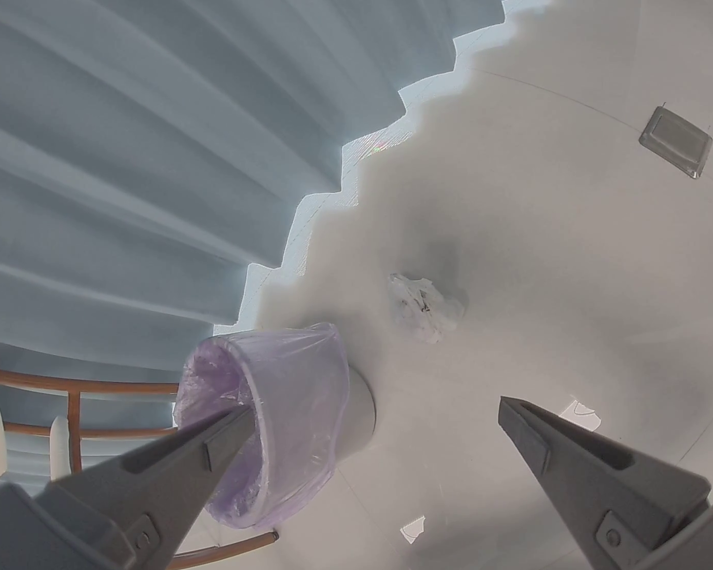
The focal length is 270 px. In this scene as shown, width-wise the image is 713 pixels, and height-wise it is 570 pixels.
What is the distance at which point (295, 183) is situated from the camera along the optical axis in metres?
0.566

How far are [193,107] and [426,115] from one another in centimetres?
47.2

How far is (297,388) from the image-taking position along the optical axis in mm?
263

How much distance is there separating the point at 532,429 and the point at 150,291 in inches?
25.11

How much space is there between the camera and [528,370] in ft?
1.004

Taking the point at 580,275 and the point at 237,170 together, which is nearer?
the point at 580,275

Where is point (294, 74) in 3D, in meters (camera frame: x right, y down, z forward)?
(-0.121, -0.385, 0.402)

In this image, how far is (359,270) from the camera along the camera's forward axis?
1.706 ft

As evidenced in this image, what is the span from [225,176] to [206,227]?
11.1cm

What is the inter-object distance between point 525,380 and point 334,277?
0.399 m

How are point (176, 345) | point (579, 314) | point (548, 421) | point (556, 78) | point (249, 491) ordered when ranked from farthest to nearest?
point (176, 345) > point (556, 78) > point (579, 314) > point (249, 491) > point (548, 421)

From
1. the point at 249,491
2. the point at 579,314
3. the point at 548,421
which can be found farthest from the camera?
the point at 579,314

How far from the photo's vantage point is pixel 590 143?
306 mm

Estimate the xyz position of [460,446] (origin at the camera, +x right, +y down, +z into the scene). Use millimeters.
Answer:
(148, 237, 330)

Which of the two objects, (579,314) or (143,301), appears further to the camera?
(143,301)

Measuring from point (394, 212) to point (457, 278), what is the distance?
0.623ft

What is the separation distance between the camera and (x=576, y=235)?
30.4 cm

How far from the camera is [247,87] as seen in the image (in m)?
0.352

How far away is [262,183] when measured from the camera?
54.2 centimetres

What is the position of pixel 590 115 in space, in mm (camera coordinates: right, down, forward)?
(413, -306, 309)

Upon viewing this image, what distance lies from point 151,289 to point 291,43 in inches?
21.06

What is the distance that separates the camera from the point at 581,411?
250 mm

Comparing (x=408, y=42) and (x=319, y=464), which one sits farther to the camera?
(x=408, y=42)
